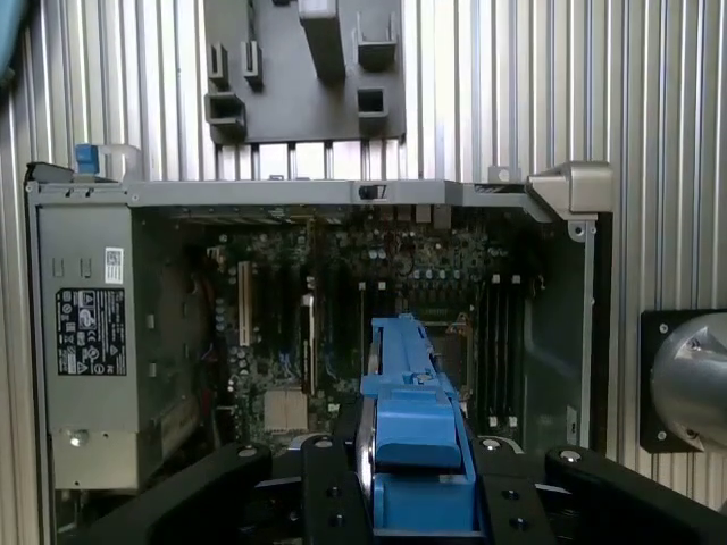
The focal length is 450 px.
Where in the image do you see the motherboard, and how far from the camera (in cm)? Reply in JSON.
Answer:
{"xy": [340, 308], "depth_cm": 46.2}

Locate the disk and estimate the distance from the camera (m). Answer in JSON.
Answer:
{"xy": [411, 409], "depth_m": 0.105}

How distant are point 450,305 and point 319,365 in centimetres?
15.0

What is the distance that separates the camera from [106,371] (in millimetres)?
321

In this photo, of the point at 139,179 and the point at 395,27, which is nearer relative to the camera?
the point at 139,179

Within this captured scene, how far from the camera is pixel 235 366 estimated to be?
1.532 ft

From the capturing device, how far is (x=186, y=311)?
0.41 m

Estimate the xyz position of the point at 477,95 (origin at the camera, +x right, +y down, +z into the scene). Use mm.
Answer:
(119, -191, 472)

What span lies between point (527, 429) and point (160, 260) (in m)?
0.39

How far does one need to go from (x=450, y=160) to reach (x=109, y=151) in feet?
1.05

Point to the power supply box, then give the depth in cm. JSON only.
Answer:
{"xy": [85, 340], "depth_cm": 31.9}

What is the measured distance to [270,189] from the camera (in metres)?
0.31

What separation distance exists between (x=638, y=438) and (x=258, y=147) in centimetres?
53.4

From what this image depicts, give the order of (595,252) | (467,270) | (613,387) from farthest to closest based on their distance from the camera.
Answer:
(613,387) → (467,270) → (595,252)

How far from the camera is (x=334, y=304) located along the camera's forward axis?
0.46 m

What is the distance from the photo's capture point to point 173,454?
41.1 cm

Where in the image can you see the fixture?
(306, 67)

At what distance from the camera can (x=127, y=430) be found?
32.5 cm

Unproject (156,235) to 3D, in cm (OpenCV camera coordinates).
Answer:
(-16.6, -3.1, 35.0)

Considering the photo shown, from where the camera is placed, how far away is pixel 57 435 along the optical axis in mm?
324
